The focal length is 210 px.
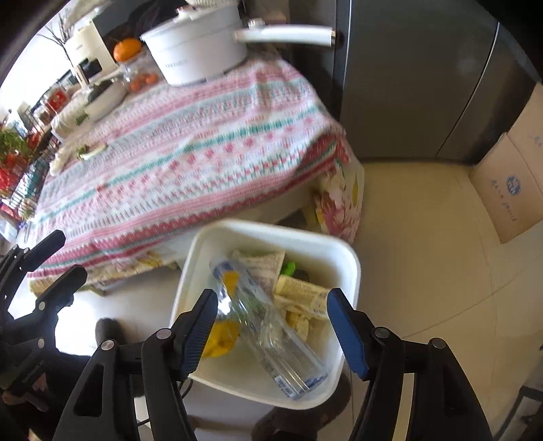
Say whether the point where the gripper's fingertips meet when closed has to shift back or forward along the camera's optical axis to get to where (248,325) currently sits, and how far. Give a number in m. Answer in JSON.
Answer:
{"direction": "forward", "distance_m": 0.116}

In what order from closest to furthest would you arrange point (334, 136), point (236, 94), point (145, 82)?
1. point (334, 136)
2. point (236, 94)
3. point (145, 82)

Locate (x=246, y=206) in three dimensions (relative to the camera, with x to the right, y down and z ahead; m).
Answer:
(-0.032, -0.040, 0.257)

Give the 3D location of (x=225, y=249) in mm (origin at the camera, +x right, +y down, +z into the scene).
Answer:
(-74, 17, 321)

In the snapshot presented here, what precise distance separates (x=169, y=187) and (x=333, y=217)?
0.276 meters

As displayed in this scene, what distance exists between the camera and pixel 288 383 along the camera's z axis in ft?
0.640

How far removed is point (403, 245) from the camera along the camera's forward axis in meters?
0.498

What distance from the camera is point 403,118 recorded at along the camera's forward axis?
1.299 feet

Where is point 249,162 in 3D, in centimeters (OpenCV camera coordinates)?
(-2.7, -9.2, 24.0)

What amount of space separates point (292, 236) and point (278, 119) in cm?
17.2

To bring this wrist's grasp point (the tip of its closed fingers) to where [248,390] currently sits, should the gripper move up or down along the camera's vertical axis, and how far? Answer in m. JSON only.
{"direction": "down", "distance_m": 0.154}

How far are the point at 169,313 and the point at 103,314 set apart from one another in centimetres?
29.6

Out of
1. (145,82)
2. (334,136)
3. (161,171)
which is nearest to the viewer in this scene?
(334,136)

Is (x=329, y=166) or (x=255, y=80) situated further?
(x=255, y=80)

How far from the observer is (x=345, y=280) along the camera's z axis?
26.8 cm

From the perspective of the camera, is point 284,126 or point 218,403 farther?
point 218,403

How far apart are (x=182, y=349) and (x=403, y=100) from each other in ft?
1.873

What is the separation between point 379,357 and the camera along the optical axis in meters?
0.062

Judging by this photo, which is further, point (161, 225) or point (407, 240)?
point (407, 240)

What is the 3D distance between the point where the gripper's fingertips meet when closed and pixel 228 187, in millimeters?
154

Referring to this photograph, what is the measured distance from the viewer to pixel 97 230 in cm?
24.6

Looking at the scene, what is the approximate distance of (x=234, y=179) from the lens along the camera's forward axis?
23.7cm

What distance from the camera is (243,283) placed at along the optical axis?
0.269 meters

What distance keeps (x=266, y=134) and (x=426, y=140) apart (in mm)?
548

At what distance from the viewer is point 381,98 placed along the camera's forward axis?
345 millimetres

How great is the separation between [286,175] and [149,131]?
0.302m

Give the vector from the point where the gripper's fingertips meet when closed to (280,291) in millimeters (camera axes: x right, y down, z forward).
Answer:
(11, 40, 165)
